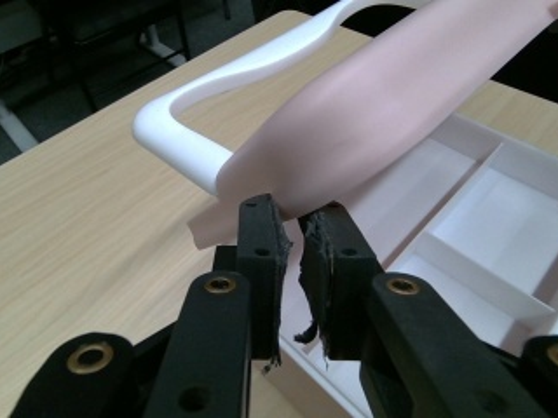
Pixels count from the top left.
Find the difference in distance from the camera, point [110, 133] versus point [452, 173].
20 centimetres
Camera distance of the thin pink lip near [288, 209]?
12 centimetres
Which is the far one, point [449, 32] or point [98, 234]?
Point [98, 234]
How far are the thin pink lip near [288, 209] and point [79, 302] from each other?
30 centimetres
